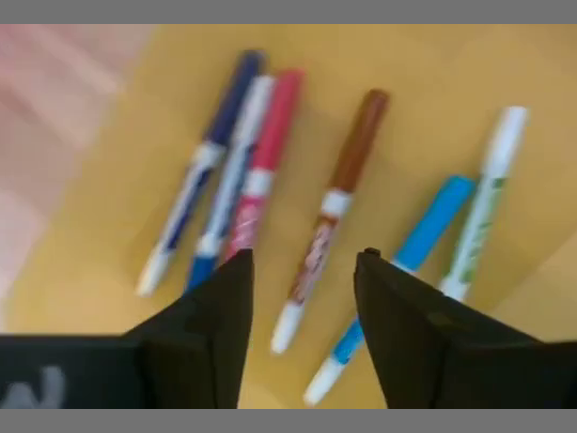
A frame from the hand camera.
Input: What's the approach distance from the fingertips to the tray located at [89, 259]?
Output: 8.6 centimeters
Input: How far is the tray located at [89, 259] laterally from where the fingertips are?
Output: 12.0 centimeters to the left
